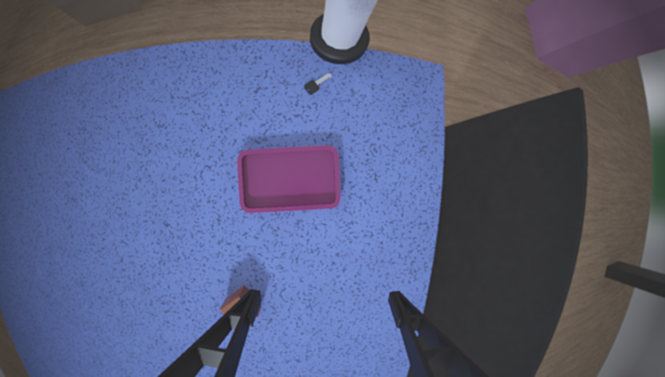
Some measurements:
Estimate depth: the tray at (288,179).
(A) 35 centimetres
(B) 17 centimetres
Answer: (A) 35 centimetres
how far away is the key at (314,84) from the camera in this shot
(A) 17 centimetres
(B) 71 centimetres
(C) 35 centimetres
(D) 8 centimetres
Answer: (C) 35 centimetres
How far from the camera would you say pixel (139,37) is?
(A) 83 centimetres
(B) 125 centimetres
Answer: (A) 83 centimetres
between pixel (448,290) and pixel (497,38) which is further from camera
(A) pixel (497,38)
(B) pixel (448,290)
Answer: (A) pixel (497,38)
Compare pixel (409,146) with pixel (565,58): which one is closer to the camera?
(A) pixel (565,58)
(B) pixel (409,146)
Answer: (B) pixel (409,146)
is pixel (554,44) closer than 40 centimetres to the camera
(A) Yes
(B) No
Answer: (B) No
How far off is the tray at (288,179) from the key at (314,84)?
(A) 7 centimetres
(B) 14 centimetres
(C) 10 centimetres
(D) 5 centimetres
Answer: (B) 14 centimetres
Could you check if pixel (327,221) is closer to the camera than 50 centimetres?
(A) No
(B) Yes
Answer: (B) Yes
